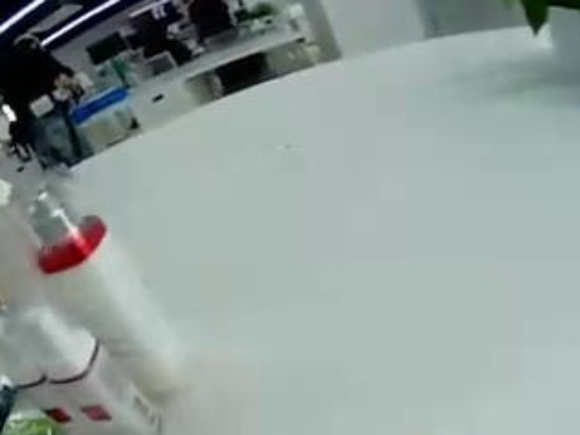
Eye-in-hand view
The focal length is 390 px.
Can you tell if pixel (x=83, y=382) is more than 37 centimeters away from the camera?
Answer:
Nope
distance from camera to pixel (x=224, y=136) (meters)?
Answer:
0.713 meters
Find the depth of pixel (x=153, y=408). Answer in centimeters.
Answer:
22.2 centimeters
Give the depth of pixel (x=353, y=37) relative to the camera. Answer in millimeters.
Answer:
2480 millimeters
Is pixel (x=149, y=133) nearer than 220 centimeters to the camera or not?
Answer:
Yep
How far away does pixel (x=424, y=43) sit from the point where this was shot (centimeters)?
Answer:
99.4 centimeters
